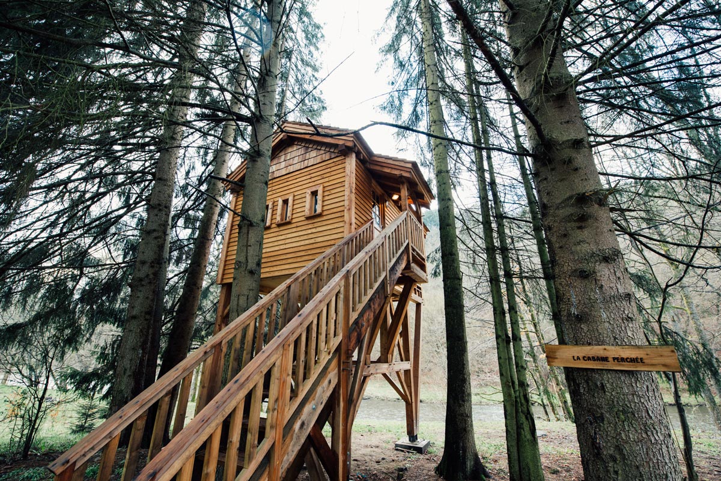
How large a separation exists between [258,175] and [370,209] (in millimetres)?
4724

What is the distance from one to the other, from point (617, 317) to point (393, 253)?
4.05 metres

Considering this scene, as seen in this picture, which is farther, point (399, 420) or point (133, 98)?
point (399, 420)

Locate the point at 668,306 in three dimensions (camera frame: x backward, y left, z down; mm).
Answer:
(-6805, -7031, 1509)

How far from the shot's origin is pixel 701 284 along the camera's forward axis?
48.0ft

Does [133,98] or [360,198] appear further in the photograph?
[360,198]

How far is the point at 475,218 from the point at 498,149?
3667mm

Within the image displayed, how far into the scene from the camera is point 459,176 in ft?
24.5

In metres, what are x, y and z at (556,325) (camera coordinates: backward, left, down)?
(-4.38, -2.88, 1.25)

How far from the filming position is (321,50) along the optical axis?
7578 millimetres

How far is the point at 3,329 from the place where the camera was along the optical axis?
5.61 meters

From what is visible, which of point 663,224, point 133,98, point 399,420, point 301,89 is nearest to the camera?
point 663,224

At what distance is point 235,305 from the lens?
3523mm

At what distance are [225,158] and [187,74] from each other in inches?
175

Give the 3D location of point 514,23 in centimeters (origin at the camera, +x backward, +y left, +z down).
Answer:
(-270, -139, -196)

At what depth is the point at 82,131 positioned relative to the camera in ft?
9.17

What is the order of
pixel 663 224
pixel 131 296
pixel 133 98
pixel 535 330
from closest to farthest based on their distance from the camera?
1. pixel 663 224
2. pixel 133 98
3. pixel 131 296
4. pixel 535 330

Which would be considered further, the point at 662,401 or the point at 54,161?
the point at 54,161

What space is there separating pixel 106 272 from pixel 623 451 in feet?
29.2

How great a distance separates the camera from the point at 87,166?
14.0ft

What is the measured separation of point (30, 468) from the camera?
504 cm

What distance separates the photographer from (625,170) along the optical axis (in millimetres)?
3701

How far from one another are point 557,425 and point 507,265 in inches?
429
